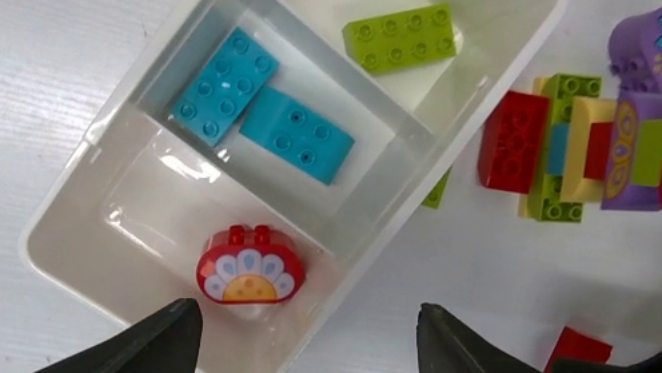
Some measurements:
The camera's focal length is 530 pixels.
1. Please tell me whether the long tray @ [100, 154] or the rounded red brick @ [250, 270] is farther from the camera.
The rounded red brick.
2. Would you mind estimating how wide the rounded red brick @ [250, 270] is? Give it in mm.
Approx. 65 millimetres.
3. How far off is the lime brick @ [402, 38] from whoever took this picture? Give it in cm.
Approx. 31.3 centimetres.
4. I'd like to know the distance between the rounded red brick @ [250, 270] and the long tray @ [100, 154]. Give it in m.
Approx. 0.106 metres.
